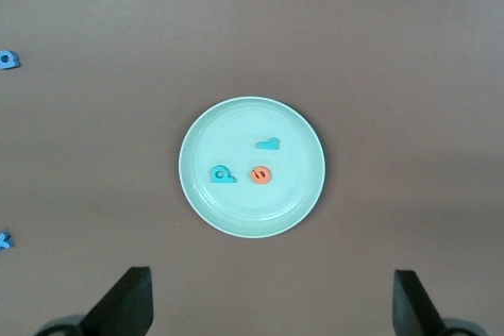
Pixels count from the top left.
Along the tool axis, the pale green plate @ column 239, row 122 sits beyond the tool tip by 16 inches.
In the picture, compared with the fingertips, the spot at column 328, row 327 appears lower.
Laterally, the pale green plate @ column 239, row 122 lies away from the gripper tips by 3 inches left.
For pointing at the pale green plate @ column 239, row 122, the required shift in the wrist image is up.
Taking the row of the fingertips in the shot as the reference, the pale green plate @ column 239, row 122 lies above it.
